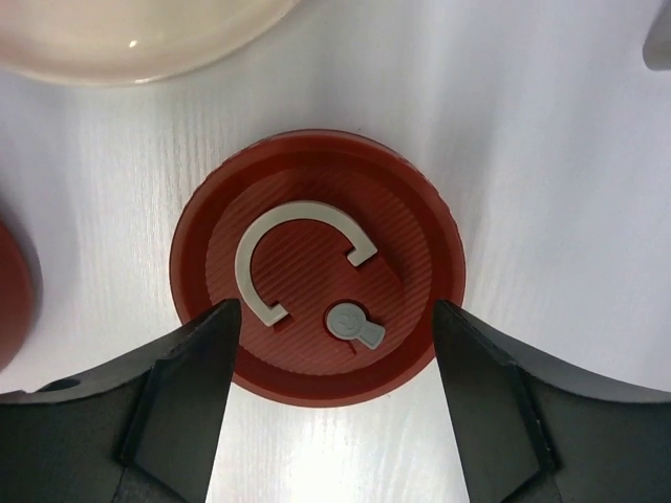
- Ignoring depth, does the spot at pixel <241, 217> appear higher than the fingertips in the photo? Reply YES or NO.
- YES.
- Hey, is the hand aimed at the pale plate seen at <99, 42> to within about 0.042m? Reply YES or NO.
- NO
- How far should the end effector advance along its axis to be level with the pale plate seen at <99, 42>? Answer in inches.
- About 2.5in, forward only.
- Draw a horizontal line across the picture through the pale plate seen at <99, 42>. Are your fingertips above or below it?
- The fingertips appear below the pale plate seen at <99, 42> in the picture.
